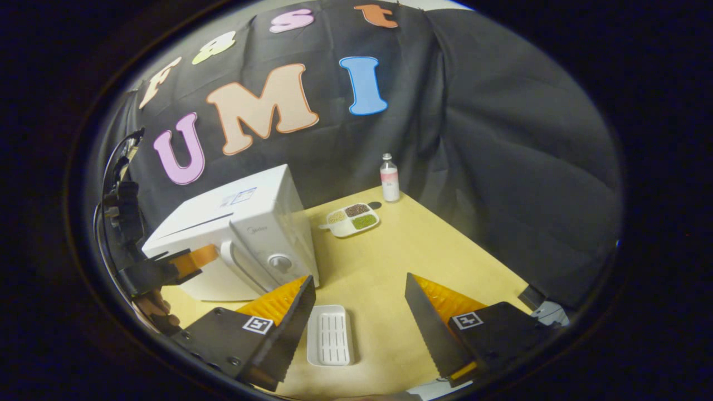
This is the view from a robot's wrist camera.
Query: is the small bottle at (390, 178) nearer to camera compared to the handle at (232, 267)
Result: no
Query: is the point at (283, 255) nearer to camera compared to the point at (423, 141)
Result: yes
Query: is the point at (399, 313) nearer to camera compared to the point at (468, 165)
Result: yes
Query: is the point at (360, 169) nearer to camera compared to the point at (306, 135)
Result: no
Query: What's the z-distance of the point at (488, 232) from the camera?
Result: 29.0 in
